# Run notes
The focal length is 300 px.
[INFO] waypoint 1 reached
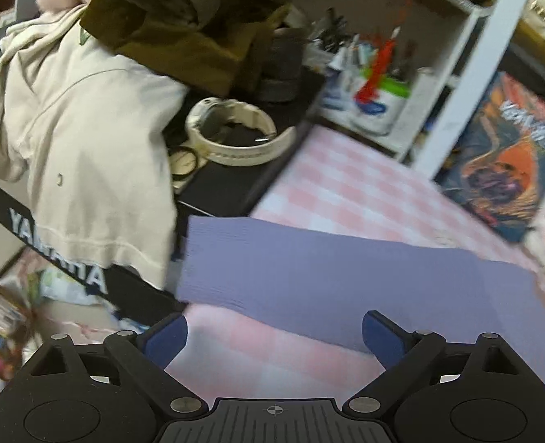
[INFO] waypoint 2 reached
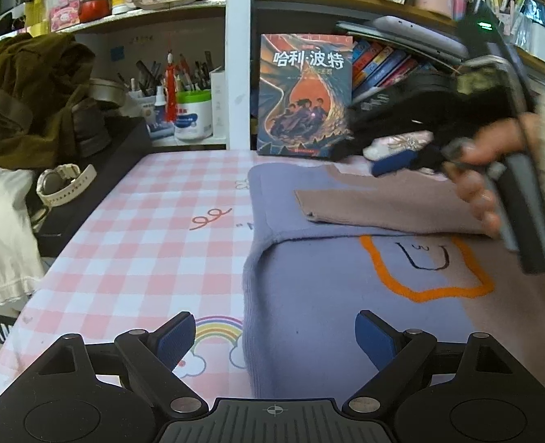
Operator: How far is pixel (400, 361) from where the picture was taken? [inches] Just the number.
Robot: 2.9
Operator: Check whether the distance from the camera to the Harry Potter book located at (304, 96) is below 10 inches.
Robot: No.
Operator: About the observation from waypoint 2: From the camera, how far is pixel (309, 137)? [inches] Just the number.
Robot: 20.7
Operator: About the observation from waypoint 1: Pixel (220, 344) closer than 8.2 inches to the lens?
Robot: Yes.
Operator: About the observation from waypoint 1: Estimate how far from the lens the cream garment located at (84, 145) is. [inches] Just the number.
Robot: 8.5
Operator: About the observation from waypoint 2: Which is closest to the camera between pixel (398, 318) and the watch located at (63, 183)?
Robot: pixel (398, 318)
